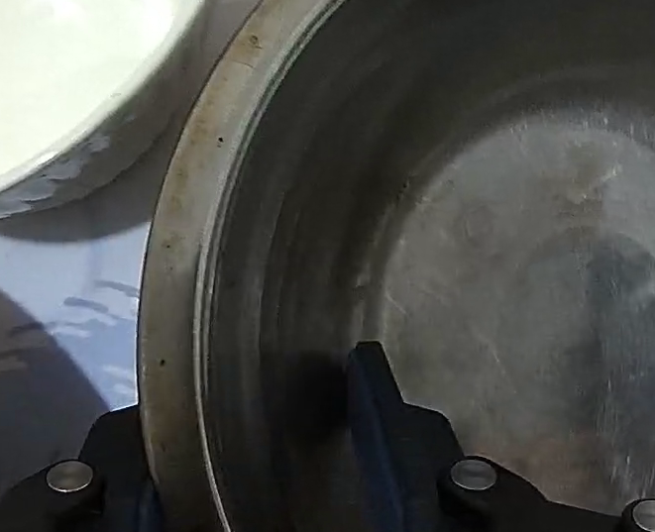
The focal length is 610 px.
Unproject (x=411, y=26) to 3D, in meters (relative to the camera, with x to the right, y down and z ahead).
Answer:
(0.015, -0.042, 0.102)

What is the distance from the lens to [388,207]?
124 mm

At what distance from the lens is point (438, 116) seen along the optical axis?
122 mm

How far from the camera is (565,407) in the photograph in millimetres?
126

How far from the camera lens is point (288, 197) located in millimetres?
98

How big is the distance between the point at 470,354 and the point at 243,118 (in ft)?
0.23

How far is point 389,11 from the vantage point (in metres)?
0.10

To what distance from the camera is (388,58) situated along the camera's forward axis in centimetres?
10.3

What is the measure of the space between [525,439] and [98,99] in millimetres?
125

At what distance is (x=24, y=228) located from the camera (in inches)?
5.19

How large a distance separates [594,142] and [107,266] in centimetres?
11.5

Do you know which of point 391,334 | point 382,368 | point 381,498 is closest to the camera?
point 381,498

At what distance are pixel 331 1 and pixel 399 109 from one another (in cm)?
3.1

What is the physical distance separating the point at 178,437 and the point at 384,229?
0.06 m

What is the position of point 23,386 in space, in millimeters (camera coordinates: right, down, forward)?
(-68, 29, 127)

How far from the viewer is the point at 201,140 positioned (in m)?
0.08

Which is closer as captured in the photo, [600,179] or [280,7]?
[280,7]

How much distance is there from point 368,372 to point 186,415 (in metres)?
0.04

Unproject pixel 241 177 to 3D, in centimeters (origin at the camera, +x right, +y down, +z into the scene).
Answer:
(-1.2, -1.2, 8.4)

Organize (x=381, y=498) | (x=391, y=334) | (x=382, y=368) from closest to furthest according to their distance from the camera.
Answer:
(x=381, y=498)
(x=382, y=368)
(x=391, y=334)

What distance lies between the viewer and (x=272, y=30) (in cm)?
8.6

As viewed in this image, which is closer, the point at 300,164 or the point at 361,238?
the point at 300,164
